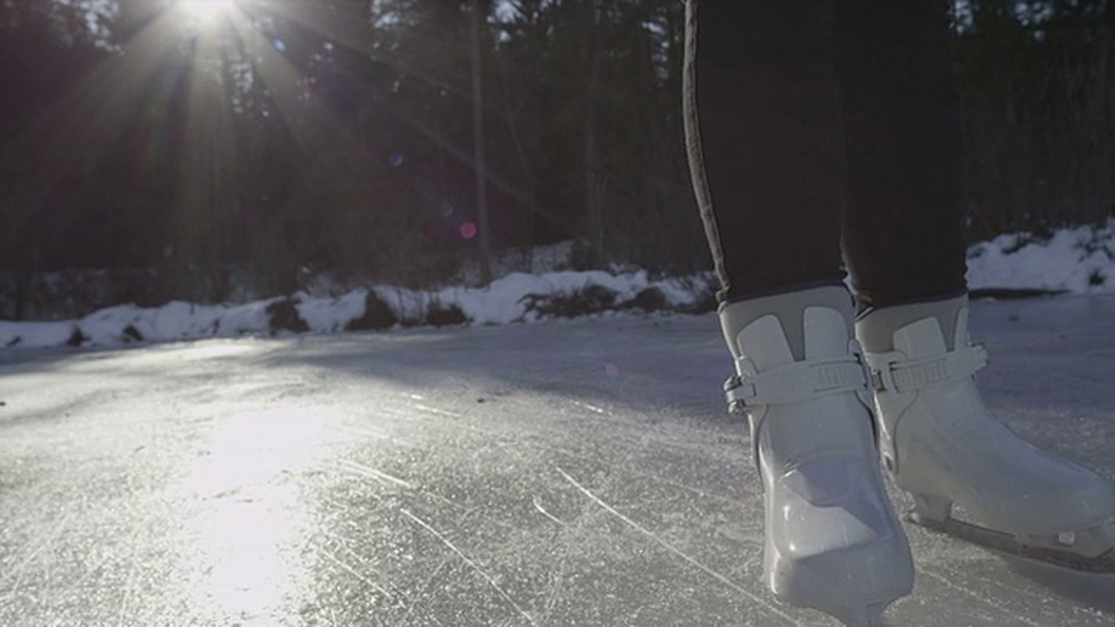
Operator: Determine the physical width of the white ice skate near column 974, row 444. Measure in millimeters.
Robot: 99
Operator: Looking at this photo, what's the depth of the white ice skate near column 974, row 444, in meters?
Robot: 1.121
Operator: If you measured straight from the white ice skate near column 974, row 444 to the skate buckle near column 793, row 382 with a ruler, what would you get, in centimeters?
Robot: 21.4
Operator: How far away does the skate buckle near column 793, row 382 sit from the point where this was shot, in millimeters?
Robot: 1018
